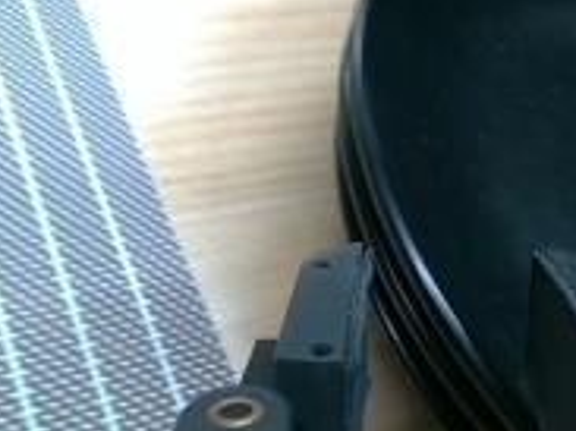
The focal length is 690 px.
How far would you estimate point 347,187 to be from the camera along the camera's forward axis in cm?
12.8

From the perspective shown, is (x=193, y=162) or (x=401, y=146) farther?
(x=193, y=162)

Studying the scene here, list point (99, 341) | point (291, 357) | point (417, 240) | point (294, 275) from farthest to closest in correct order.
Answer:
point (294, 275) → point (99, 341) → point (417, 240) → point (291, 357)

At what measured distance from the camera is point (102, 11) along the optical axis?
196 mm

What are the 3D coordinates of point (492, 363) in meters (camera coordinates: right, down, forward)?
(0.030, 0.022, 0.098)

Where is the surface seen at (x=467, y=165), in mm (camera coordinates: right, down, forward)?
(45, -13, 167)

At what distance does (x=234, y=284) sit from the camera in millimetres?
156

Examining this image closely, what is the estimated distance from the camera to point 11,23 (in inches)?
7.25

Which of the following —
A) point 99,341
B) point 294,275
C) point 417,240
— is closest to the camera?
point 417,240

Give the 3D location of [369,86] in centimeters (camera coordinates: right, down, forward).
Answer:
(1.7, -2.6, 14.1)

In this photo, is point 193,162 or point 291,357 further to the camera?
point 193,162

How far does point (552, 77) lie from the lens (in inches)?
7.81

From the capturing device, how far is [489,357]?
100 millimetres

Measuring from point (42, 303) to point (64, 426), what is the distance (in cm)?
2.6

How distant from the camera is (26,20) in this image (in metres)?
0.186

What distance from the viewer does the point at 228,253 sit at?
161mm

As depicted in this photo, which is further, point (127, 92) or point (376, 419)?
point (127, 92)

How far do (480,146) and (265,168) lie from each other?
2.19 inches

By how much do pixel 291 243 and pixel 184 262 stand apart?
0.026 m

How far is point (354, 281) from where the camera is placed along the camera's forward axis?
90mm

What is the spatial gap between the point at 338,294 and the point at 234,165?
0.316ft

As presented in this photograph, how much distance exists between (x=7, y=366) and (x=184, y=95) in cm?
8.3

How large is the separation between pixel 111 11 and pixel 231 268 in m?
0.085
